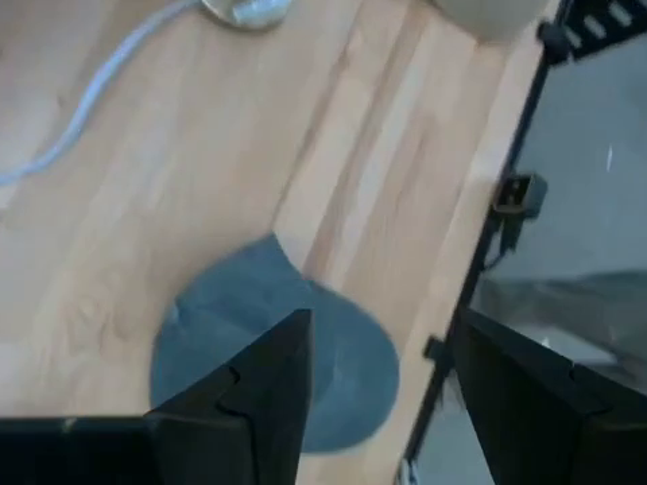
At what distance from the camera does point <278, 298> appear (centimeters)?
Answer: 35.3 cm
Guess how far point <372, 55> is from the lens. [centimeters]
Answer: 44.7 cm
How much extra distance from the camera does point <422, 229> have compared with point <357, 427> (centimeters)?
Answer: 7.5 cm
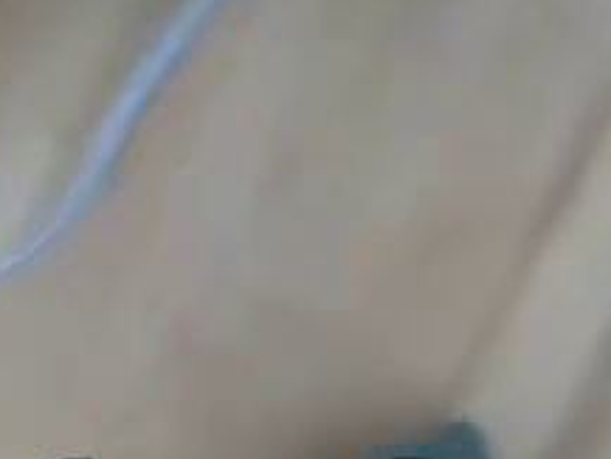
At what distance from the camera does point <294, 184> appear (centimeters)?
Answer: 37.8 cm
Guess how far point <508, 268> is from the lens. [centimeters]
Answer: 39.2 cm
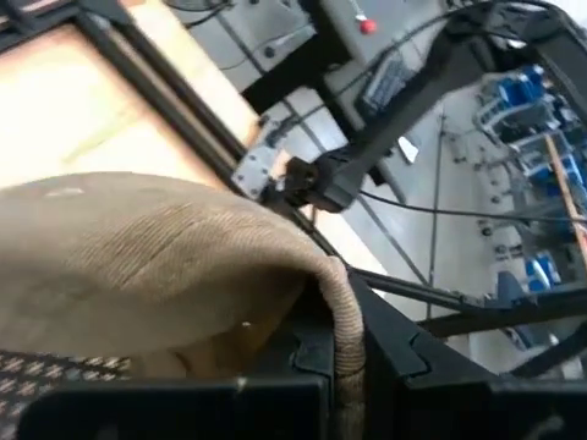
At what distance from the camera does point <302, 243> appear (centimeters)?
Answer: 9.4 cm
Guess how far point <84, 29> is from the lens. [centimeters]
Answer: 49.2 cm
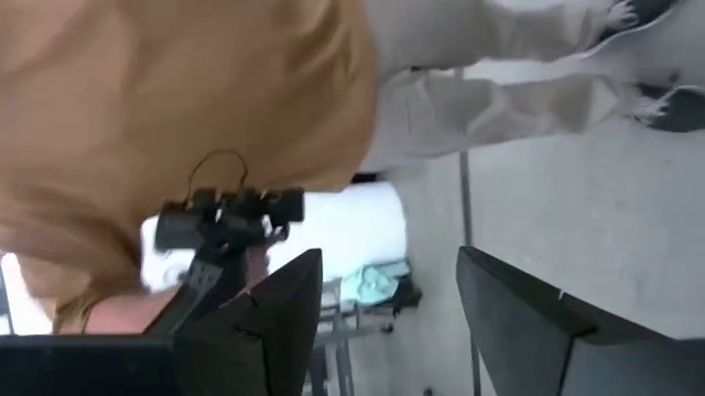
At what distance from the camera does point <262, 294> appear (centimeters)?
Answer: 7.3 cm
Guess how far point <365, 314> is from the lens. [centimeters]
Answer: 217.9 cm
